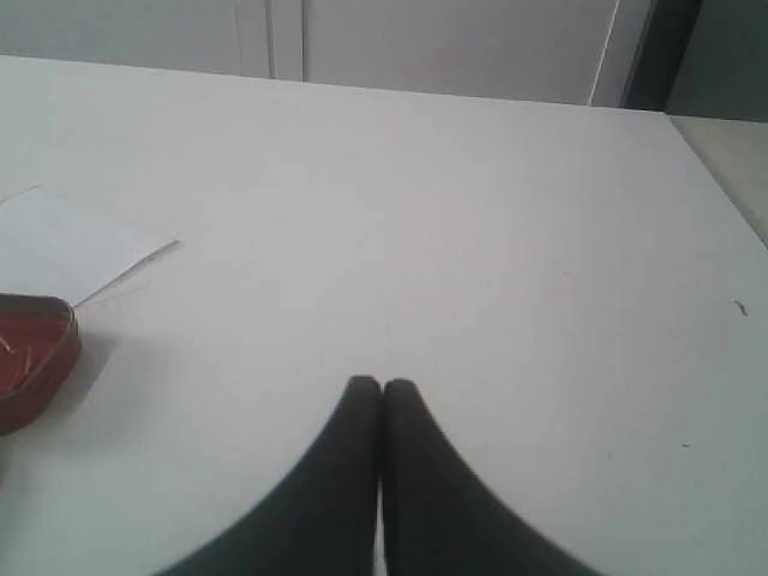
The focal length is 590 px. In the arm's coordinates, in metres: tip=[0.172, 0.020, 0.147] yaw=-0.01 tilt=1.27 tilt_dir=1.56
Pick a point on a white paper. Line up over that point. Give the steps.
White paper: at (65, 251)
Spot straight below the gripper: below the picture
Offset right in the picture ≈ -0.230 m
Offset up in the picture ≈ 0.276 m
Picture right, in the arm's axes = (cos(yaw), sin(yaw)) = (cos(-0.01), sin(-0.01)) = (1.000, -0.010)
Picture up, in the arm's axes = (-sin(yaw), cos(yaw)) = (0.010, 1.000)
Move = offset right × picture right + offset up × picture up = -0.230 × (1.000, -0.010) + 0.276 × (0.010, 1.000) = (-0.227, 0.278) m
Goal = tip + move = (0.172, 0.020) + (-0.227, 0.278) = (-0.055, 0.298) m
Length of the move = √((-0.227)² + 0.278²) = 0.359 m
Lined up before the move (within 0.02 m)? 0.359 ≥ 0.02, so no
